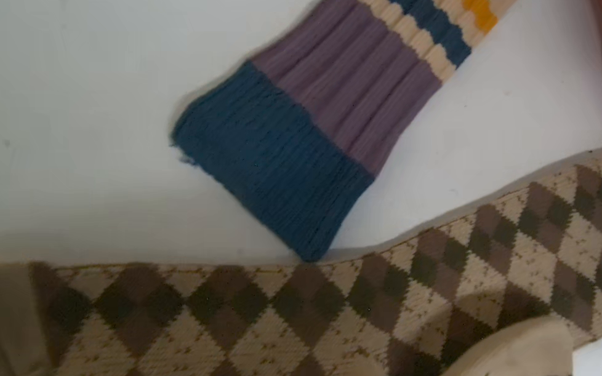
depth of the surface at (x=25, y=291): 0.15 metres
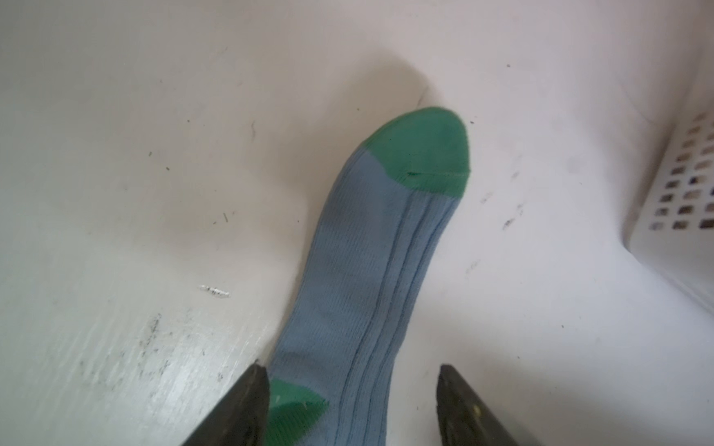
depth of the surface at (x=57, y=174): 0.12 metres
